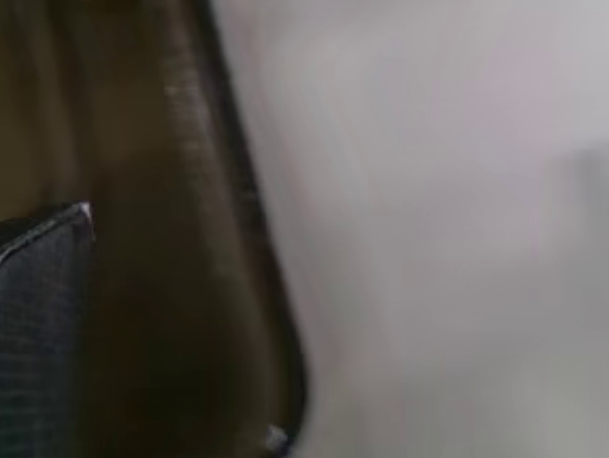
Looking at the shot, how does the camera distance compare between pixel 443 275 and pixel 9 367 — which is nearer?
pixel 9 367

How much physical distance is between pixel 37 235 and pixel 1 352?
0.015 m

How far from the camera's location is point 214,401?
0.367 ft

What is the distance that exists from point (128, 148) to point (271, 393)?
4.1 centimetres

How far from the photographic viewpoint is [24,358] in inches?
3.09

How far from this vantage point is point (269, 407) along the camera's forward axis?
114mm

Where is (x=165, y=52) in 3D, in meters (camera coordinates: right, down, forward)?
(-0.021, -0.027, 0.127)

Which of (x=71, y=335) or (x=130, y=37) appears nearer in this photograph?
(x=71, y=335)

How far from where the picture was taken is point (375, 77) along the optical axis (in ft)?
0.453

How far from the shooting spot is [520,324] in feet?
0.427

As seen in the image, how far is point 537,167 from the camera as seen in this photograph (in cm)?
14.1

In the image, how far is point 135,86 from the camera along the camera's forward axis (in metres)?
0.125

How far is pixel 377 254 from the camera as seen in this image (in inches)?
5.05

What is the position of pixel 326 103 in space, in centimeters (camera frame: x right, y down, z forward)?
(0.3, -2.0, 13.4)

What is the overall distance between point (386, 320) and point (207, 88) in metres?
0.044

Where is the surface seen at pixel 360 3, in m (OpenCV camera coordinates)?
(0.010, -0.038, 0.142)

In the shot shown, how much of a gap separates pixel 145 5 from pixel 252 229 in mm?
39

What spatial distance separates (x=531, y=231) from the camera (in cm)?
13.6

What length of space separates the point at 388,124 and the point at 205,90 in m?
0.030

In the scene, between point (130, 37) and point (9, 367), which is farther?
point (130, 37)

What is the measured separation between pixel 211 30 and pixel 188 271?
0.040m
